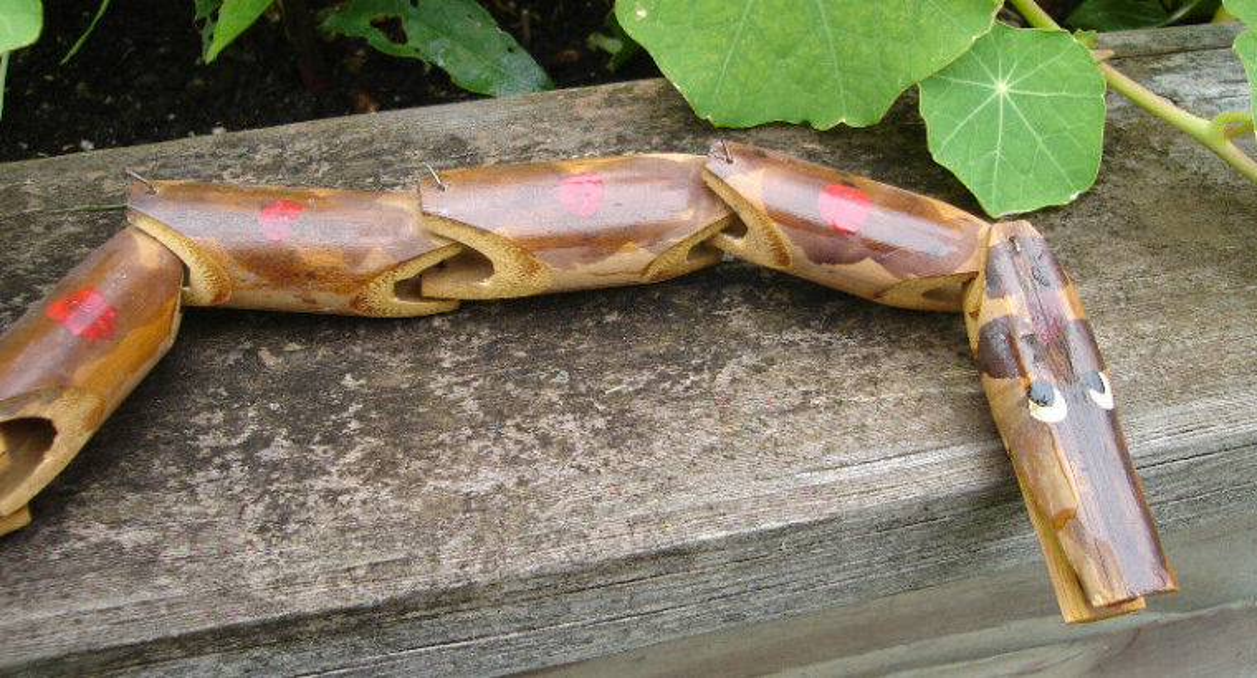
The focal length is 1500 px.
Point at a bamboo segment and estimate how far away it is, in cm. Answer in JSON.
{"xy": [1061, 427], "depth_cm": 34.4}
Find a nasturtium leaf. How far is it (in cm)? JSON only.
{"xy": [1018, 118], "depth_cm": 40.9}
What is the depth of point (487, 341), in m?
0.382
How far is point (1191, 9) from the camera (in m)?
0.505
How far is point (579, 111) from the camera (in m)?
0.437
